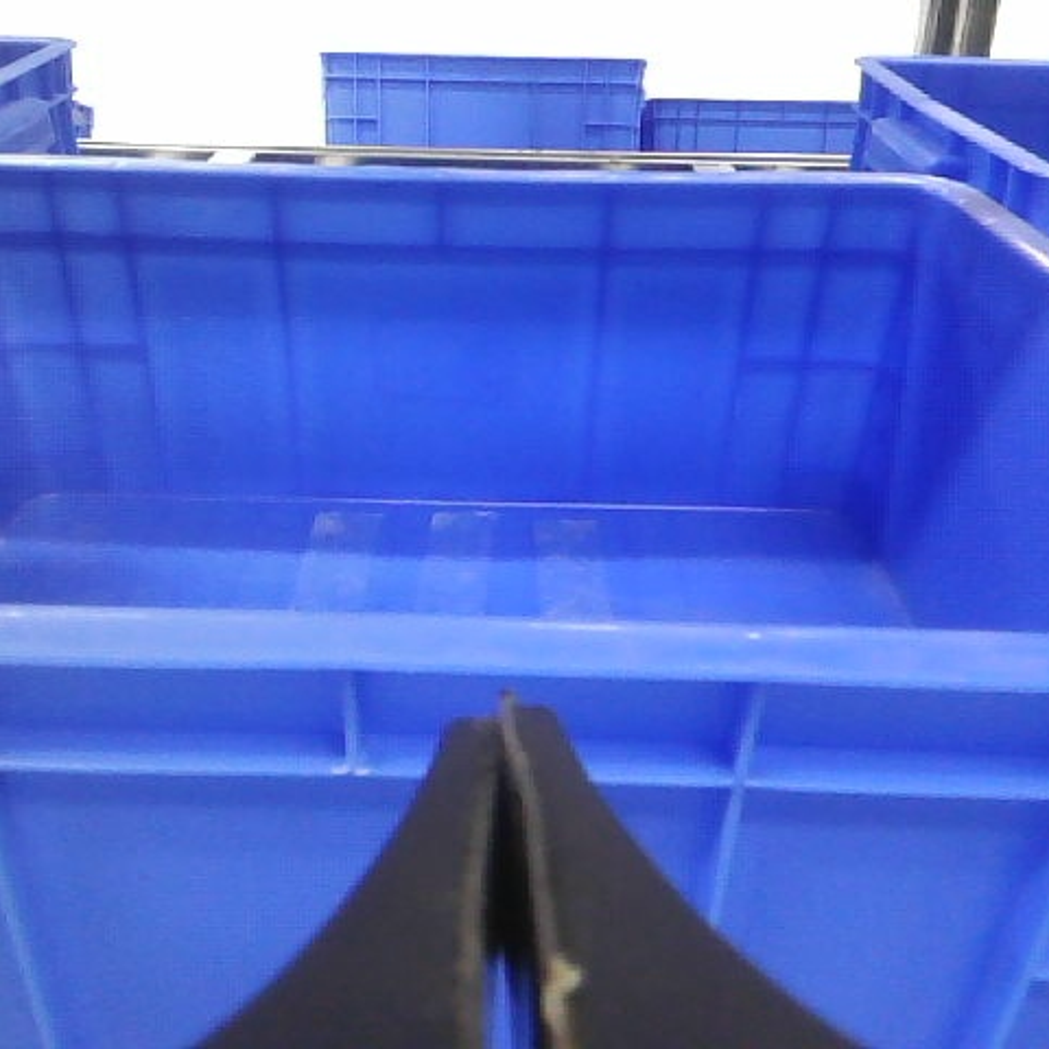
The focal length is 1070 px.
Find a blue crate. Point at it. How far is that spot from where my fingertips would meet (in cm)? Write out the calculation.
Where the fingertips would meet: at (507, 794), depth ≈ 11.7 cm
Blue crate: at (387, 99), depth ≈ 143.9 cm
Ahead = object depth - fingertip depth = 143.9 - 11.7 = 132.2 cm
Right of the fingertips ≈ -12.6 cm
Down from the fingertips ≈ -56.5 cm
Straight-line distance = sqrt(ahead^2 + right^2 + down^2) = sqrt(132.2^2 + (-12.6)^2 + (-56.5)^2) = 144.3 cm
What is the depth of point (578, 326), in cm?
47.3
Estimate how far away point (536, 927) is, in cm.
7.7
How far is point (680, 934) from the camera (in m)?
0.073
